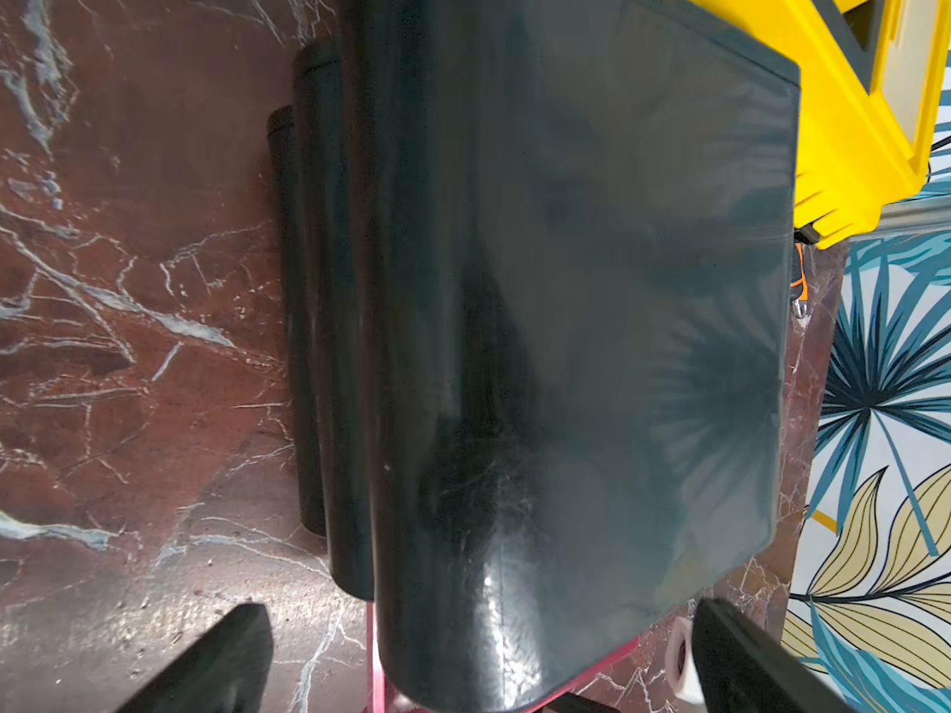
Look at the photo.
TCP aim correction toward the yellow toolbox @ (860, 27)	8.0 inches right; 5.2 inches up.
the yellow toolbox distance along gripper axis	8.9 inches.
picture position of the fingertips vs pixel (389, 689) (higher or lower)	Higher.
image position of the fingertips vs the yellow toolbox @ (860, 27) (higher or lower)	Lower.
